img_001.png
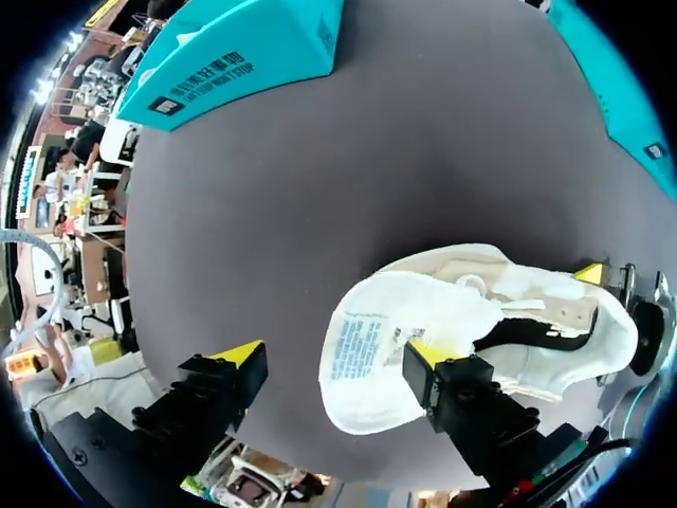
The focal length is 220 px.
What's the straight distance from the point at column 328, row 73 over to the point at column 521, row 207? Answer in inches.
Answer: 10.2
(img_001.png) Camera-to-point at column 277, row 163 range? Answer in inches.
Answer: 9.2
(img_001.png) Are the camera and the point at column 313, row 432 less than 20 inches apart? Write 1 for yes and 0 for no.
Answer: 1
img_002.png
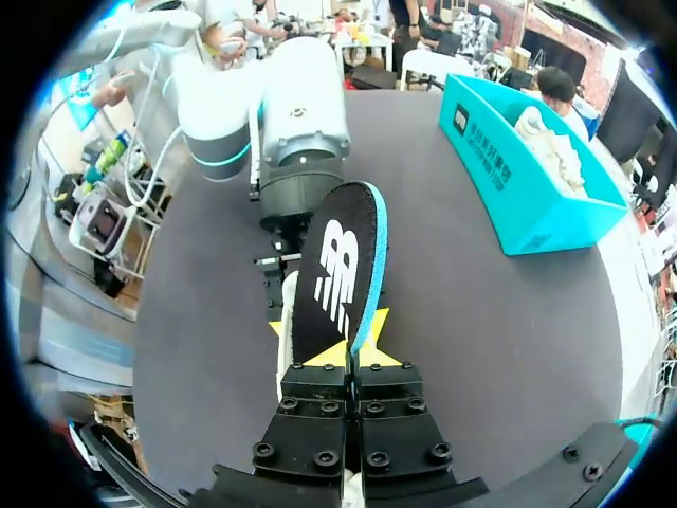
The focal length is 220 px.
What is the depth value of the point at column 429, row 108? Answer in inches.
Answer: 18.7
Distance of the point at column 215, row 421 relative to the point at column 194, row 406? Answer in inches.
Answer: 1.7
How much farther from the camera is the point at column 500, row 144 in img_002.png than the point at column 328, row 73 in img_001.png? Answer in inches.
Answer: 1.5
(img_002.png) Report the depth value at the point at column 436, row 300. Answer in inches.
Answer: 10.1
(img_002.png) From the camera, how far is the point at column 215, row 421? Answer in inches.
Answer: 7.6
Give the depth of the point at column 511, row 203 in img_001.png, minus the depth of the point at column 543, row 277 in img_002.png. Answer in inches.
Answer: -3.6
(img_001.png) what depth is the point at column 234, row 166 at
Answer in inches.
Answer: 10.0
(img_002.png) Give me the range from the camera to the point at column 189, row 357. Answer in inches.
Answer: 9.2
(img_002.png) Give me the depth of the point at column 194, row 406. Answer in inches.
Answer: 7.9
